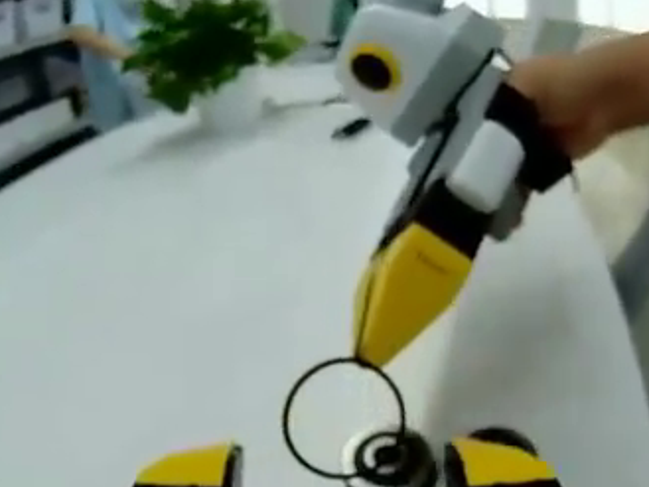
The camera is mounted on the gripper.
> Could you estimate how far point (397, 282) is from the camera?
13.7 cm
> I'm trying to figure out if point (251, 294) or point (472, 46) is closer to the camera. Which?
point (472, 46)
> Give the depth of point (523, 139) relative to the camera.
15.4 cm
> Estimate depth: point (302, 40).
75.4 cm
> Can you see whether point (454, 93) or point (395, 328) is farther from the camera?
point (454, 93)
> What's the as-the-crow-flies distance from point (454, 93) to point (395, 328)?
11.8 cm
